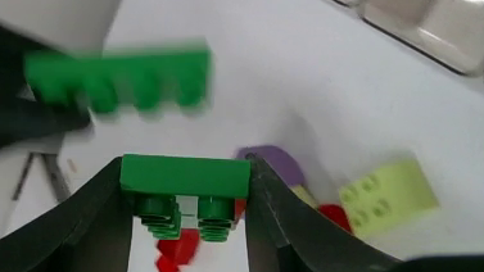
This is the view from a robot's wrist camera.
In the real world, the longest dimension of the thin green lego @ (146, 77) is about 0.06 m.
The z-distance from the camera to the thin green lego @ (146, 77) is 0.16 m.
